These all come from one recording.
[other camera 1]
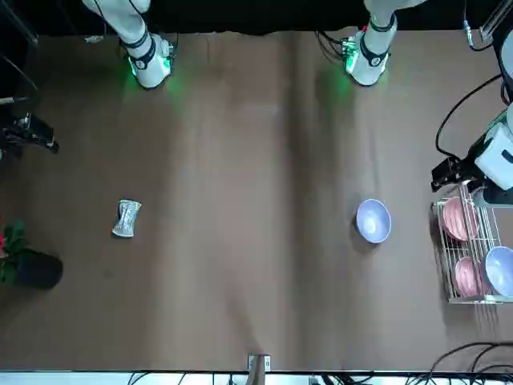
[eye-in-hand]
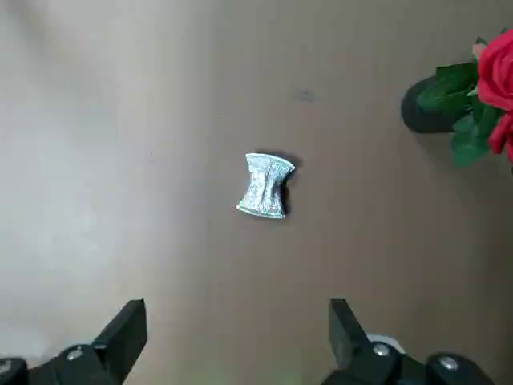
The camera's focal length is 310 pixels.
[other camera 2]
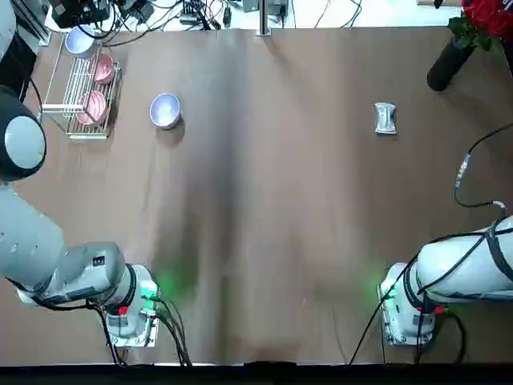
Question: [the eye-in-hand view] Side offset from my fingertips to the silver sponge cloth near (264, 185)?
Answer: Right by 0.02 metres

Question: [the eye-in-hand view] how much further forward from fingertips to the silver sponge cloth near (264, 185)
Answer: 0.44 metres

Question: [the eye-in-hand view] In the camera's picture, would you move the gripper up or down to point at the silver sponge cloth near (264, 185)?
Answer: Up

